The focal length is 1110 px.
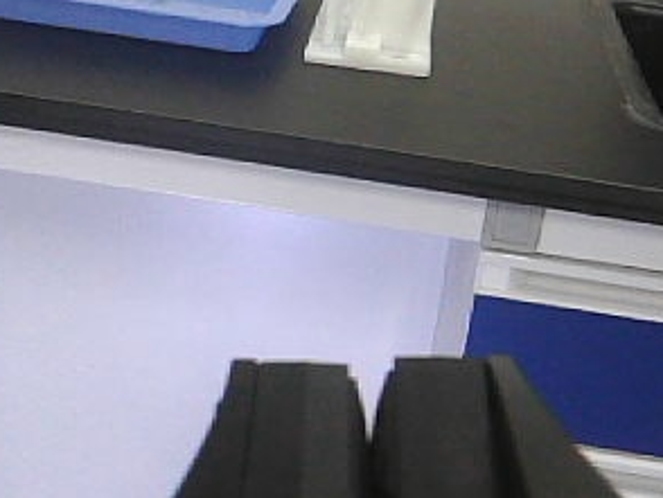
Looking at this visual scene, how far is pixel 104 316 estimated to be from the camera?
1216mm

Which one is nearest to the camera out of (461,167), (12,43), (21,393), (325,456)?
(325,456)

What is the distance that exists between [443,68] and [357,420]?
0.800m

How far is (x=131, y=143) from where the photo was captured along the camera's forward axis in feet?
2.397

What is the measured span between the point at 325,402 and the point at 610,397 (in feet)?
2.327

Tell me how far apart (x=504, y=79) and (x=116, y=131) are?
0.317 meters

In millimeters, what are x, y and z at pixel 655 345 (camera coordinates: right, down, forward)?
(220, 66, 762)

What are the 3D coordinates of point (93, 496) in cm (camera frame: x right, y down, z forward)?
(-27.0, 28.1, 131.8)

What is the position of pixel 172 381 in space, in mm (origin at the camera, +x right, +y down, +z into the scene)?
(-172, 144, 1242)

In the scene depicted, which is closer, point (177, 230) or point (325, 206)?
point (325, 206)

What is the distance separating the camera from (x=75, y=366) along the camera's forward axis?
1.247 m

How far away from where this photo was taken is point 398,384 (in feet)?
0.369

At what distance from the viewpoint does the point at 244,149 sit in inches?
28.40

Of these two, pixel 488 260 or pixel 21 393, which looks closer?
pixel 488 260

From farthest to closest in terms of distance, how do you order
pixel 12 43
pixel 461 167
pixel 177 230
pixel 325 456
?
1. pixel 177 230
2. pixel 12 43
3. pixel 461 167
4. pixel 325 456

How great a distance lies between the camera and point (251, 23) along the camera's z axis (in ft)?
2.720

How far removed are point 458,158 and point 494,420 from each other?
0.611 meters

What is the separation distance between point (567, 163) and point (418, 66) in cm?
17.8

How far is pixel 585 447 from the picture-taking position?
2.624ft

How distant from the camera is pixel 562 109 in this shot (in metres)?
0.824

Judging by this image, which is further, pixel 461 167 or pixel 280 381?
pixel 461 167

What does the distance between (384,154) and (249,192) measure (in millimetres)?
96

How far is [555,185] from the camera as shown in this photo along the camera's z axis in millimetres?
705
